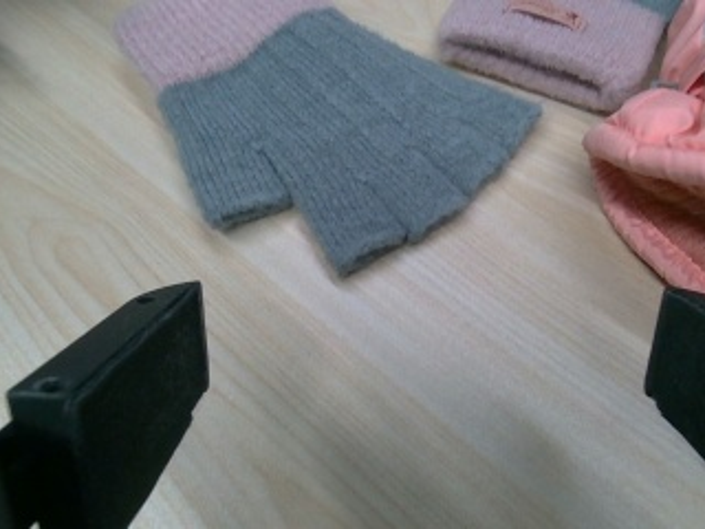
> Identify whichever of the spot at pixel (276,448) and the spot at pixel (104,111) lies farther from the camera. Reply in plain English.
The spot at pixel (104,111) is further away.
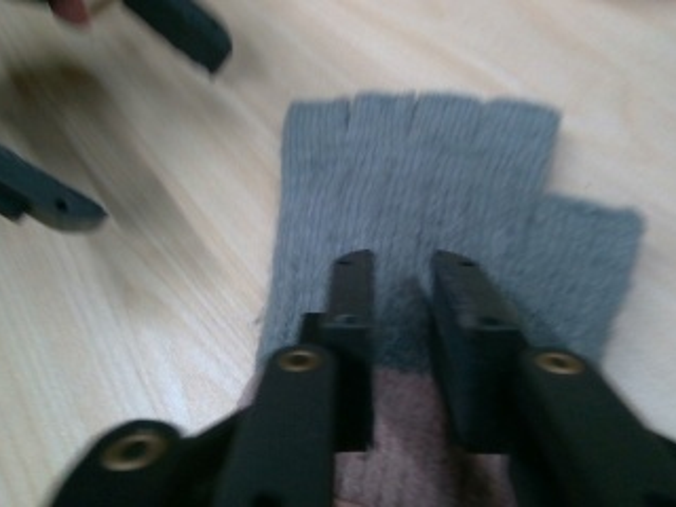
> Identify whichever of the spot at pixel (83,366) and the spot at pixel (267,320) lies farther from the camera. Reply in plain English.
The spot at pixel (83,366) is further away.
